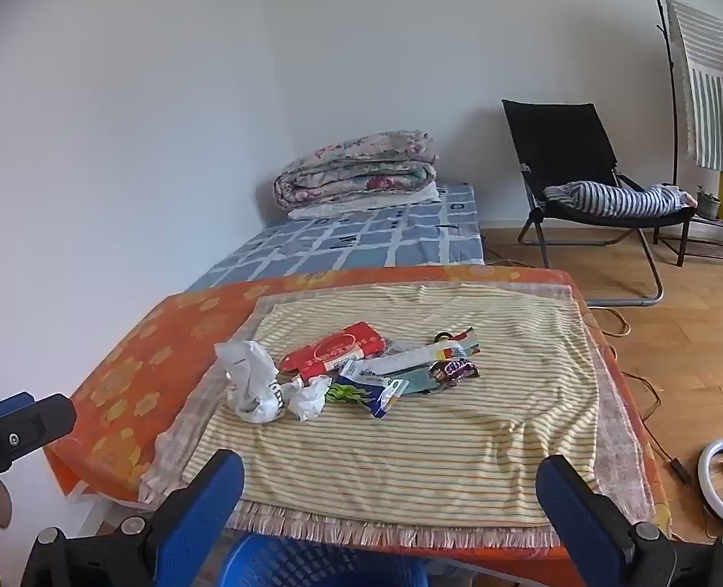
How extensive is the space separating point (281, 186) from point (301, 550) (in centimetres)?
147.6

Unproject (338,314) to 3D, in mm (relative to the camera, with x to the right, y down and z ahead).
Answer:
(-42, 38, 662)

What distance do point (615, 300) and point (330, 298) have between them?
1.072 metres

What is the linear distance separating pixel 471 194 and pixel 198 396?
1434 millimetres

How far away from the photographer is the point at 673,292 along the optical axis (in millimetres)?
1057

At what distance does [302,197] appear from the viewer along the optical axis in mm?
1580

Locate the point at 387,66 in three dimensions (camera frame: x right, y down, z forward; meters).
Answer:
(0.115, -1.299, 1.704)

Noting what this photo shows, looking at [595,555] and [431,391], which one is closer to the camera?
[595,555]

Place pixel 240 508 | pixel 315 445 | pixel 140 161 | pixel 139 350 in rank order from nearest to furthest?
pixel 240 508 < pixel 315 445 < pixel 139 350 < pixel 140 161

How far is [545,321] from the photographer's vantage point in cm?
53.9

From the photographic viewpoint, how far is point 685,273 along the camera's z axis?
116.2cm

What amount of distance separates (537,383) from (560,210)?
78.9 centimetres

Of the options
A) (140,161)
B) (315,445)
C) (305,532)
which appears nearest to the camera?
(305,532)

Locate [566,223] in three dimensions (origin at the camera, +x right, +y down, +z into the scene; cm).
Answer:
(117.9, -45.3, 179.6)

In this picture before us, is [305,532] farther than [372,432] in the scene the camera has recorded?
No

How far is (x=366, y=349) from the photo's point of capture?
0.519m

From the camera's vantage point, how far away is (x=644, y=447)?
0.292 meters

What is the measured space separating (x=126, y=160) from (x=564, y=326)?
1266 millimetres

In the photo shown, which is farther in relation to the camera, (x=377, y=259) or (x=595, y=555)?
(x=377, y=259)

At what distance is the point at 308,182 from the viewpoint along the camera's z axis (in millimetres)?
1554

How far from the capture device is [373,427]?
409 mm

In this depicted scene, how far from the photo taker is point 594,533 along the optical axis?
57mm

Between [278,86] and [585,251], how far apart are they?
192.6cm
